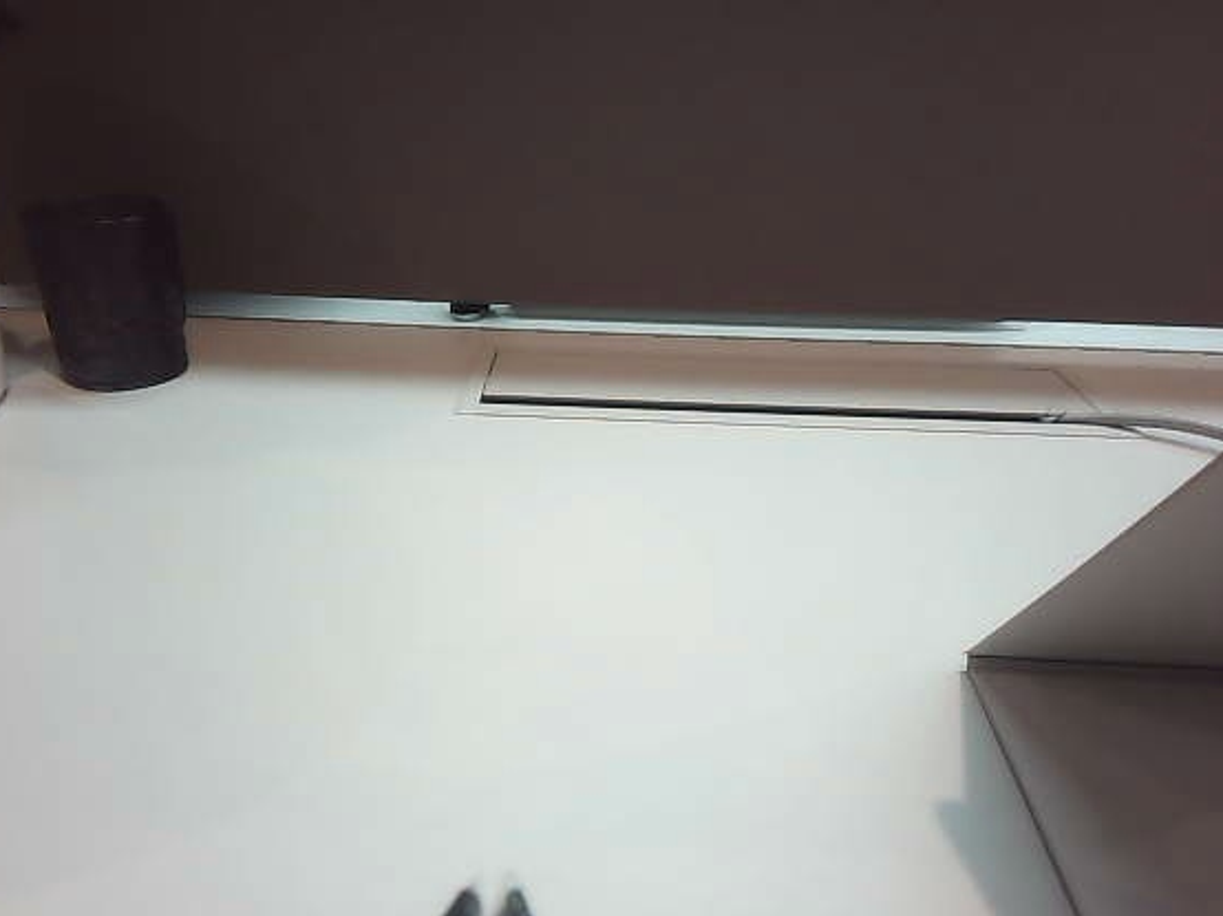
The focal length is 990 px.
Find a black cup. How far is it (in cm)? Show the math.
Position in the image: (102, 252)
Edges: (96, 199), (118, 390)
Size in pixels = √((118 − 96)² + (390 − 199)²) = 192 px
Actual size ≈ 10.7 cm
Distance from the camera = focal length × actual size ÷ size in pixels = 990 × 10.7 ÷ 192 = 55.2 cm
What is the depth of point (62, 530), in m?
0.447
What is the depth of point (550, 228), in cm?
64.9
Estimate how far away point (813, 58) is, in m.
0.578
